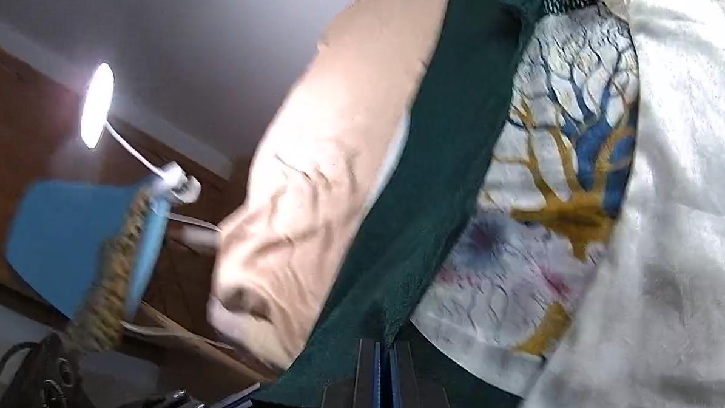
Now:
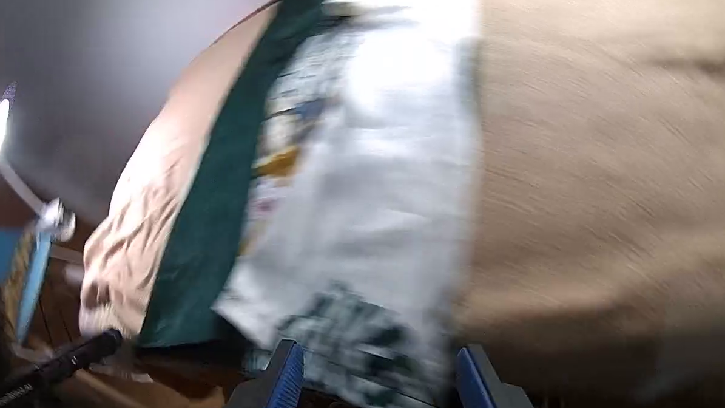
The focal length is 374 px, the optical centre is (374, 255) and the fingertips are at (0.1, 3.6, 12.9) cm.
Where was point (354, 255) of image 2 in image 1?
[684, 397]
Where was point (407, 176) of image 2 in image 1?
out of view
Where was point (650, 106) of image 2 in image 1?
out of view
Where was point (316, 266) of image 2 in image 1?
[636, 399]
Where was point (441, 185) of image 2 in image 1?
out of view
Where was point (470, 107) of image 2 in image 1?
out of view
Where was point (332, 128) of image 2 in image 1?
[651, 193]
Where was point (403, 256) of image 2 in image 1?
out of view
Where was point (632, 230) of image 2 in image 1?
out of view
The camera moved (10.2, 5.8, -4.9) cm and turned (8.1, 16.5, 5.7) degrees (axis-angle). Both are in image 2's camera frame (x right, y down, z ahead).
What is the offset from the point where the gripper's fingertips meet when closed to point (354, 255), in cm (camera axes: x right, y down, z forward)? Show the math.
Same point in image 1: (684, 397)
Lens distortion: too large to triangulate
Estimated depth ≈ 15.9 cm
Right of the camera = (x − centre x) × depth / focal length = (354 − 374) × 15.9 / 374 = -0.9 cm
Down from the camera = (y − centre y) × depth / focal length = (255 − 255) × 15.9 / 374 = 0.0 cm
From the fingertips = (right, down, depth) − fingertips = (-0.9, 0.0, 15.9) − (0.1, 3.6, 12.9) = (-1.0, -3.6, 3.0) cm
Between the fingers? no
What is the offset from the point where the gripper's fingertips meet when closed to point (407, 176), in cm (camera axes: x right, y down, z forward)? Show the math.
Same point in image 1: out of view, so can't triangulate
Estimated depth ≈ 16.2 cm
Right of the camera = (x − centre x) × depth / focal length = (407 − 374) × 16.2 / 374 = 1.4 cm
Down from the camera = (y − centre y) × depth / focal length = (176 − 255) × 16.2 / 374 = -3.4 cm
From the fingertips = (right, down, depth) − fingertips = (1.4, -3.4, 16.2) − (0.1, 3.6, 12.9) = (1.3, -7.0, 3.3) cm
Between the fingers? no
